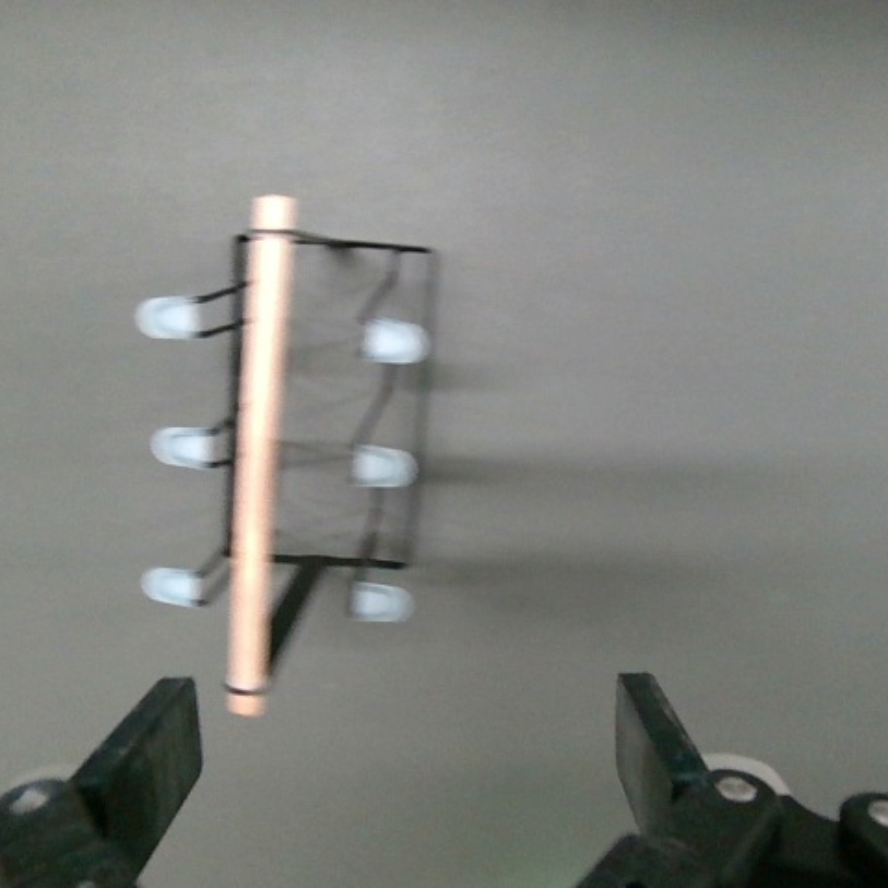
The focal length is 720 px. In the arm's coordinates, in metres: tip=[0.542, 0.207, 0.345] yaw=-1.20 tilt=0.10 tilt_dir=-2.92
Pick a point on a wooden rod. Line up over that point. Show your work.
Wooden rod: pixel (271, 258)
Where the gripper would land: (448, 448)
Offset right in the image ≈ -0.068 m
Offset up in the image ≈ 0.117 m
Image right, in the arm's axes = (cos(yaw), sin(yaw)) = (cos(-1.20), sin(-1.20)) = (0.362, -0.932)
Image up, in the arm's axes = (-sin(yaw), cos(yaw)) = (0.932, 0.362)
Move = offset right × image right + offset up × image up = -0.068 × (0.362, -0.932) + 0.117 × (0.932, 0.362) = (0.084, 0.106) m
Target = tip + move = (0.542, 0.207) + (0.084, 0.106) = (0.626, 0.313) m
Distance to move = √(0.084² + 0.106²) = 0.135 m
Lined up to begin with (within 0.02 m)? 0.135 ≥ 0.02, so no
